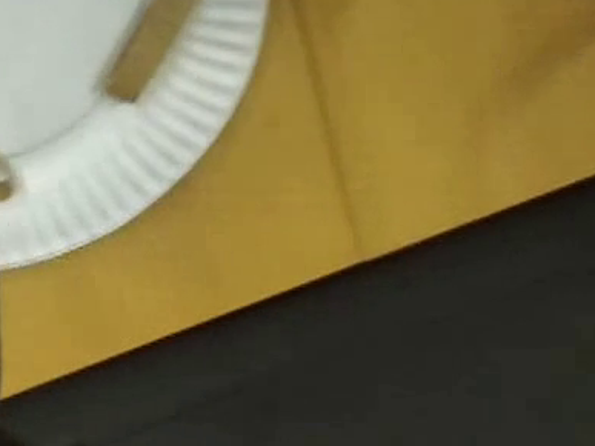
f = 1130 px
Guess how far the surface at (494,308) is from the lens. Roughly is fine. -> The camera is 54 cm from the surface at (494,308).
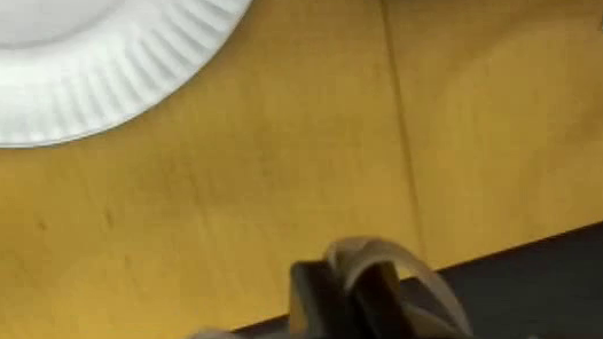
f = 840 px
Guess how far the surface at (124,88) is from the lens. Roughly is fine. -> The camera is 38 cm from the surface at (124,88).
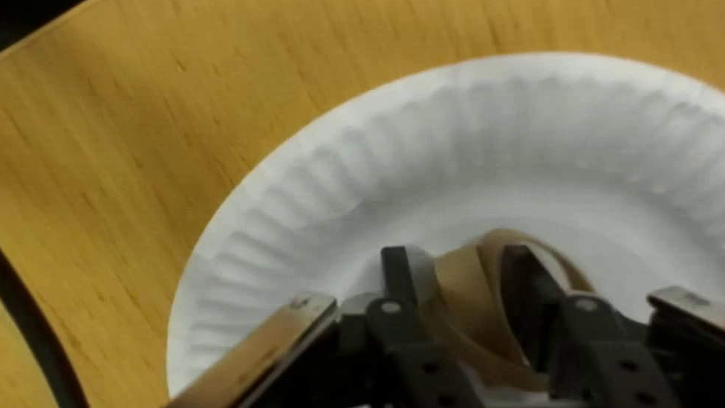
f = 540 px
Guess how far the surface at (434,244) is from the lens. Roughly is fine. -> The camera is 18 cm from the surface at (434,244).
